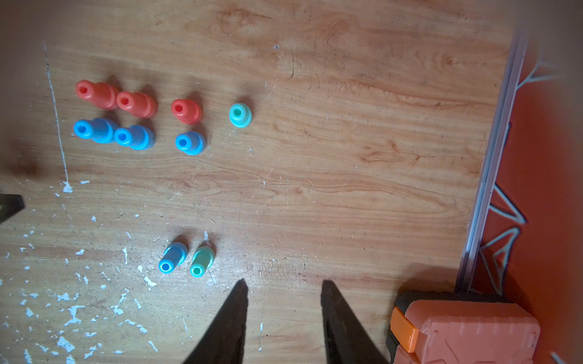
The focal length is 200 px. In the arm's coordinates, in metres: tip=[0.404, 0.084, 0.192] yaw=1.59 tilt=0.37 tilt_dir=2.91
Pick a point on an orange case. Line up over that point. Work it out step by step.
Orange case: at (467, 331)
Spot straight below the gripper: (274, 203)
Error right in the image ~ 0.243 m
Error up in the image ~ -0.148 m
Image right, in the arm's axes = (cos(yaw), sin(yaw)) = (cos(1.59), sin(1.59)) = (-0.019, 1.000)
Image up, in the arm's axes = (-sin(yaw), cos(yaw)) = (-1.000, -0.019)
Move = error right * image right + error up * image up = 0.243 * (-0.019, 1.000) + (-0.148) * (-1.000, -0.019) = (0.143, 0.246) m
New position = tip + move = (0.404, 0.084) + (0.143, 0.246) = (0.547, 0.330) m
Distance to move = sqrt(0.143**2 + 0.246**2) = 0.285 m
Lined up to begin with (within 0.02 m)? 0.285 >= 0.02, so no
